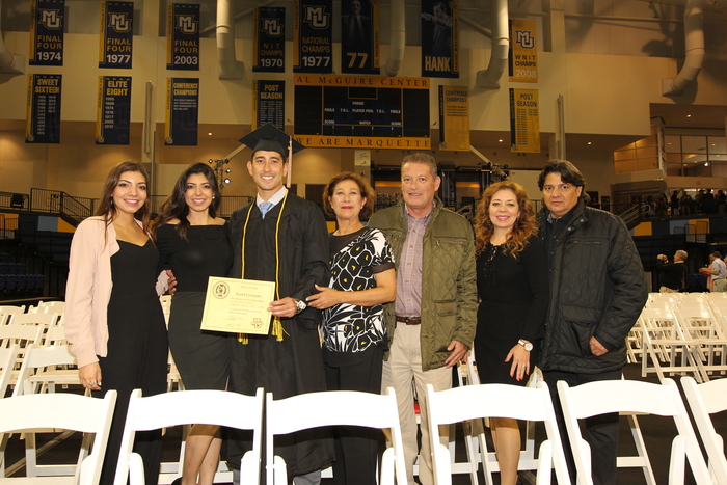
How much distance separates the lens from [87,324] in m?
2.13

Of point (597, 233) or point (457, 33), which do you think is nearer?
point (597, 233)

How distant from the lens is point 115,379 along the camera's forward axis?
220 centimetres

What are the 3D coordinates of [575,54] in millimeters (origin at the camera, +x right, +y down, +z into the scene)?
(7146, -6325, 16609)

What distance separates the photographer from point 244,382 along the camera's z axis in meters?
2.27

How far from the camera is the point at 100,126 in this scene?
40.7 feet

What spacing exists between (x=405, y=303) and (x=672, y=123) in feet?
73.1

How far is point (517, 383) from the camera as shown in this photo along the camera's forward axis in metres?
2.52

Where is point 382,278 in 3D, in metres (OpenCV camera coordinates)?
(0.09, 0.18, 2.43)

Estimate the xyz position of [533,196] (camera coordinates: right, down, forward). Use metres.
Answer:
(5.51, -1.48, 16.02)

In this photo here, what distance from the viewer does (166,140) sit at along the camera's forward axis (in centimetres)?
1234

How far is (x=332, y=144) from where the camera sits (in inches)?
489

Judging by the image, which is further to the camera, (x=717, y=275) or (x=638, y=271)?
(x=717, y=275)

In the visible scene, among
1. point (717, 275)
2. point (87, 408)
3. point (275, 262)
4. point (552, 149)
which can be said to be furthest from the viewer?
point (552, 149)

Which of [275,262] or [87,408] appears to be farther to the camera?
[275,262]

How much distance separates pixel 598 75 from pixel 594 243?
16.5m

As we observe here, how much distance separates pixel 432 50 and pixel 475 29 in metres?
5.56

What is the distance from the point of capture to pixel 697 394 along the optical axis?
1888 millimetres

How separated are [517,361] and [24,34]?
1858cm

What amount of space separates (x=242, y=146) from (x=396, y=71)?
5624mm

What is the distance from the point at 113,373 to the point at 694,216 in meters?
17.1

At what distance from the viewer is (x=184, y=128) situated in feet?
40.8

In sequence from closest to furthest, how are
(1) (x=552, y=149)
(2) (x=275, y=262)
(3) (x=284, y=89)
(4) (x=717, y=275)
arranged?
(2) (x=275, y=262)
(4) (x=717, y=275)
(3) (x=284, y=89)
(1) (x=552, y=149)
